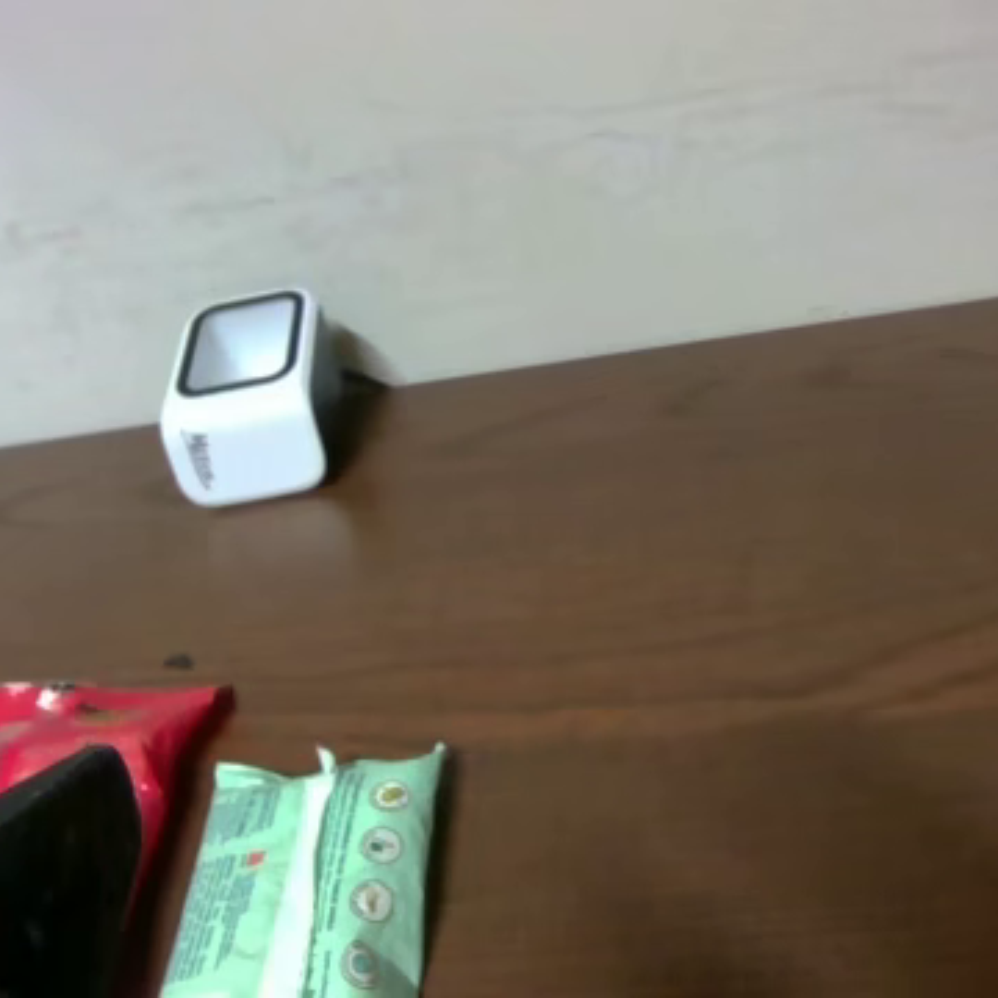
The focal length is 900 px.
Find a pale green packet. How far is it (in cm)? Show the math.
Pixel: (303, 902)
Edge pixels: (195, 870), (425, 870)
Size in the image = 425 - 195 = 230 px
Actual size ~ 7.1 cm
Depth = focal length * actual size / size in the image = 900 * 7.1 / 230 = 27.8 cm
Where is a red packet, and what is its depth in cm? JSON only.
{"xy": [15, 724], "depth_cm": 34.1}
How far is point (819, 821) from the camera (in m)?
0.278
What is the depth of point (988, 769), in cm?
28.3
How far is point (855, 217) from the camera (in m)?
0.565
